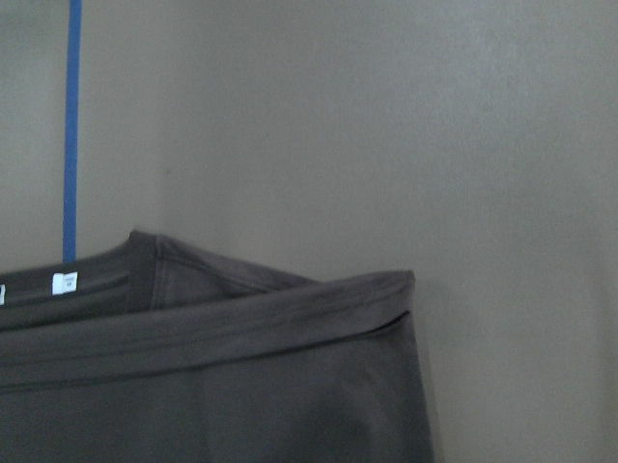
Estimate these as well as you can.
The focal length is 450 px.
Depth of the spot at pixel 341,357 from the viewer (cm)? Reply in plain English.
Roughly 25.2 cm from the viewpoint.
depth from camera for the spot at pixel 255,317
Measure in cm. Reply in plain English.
That's 26.5 cm.
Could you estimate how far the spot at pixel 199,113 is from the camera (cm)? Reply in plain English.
Estimated at 29.2 cm.
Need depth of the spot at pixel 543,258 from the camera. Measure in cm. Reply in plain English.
It's 24.0 cm away.
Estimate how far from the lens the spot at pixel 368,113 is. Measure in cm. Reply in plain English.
About 26.9 cm from the camera.
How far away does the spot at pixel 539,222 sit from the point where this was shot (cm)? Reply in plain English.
24.2 cm or so.
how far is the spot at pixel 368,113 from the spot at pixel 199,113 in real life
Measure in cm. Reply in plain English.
About 11.0 cm, straight-line.
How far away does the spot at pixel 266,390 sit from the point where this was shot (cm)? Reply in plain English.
Maybe 25.8 cm.
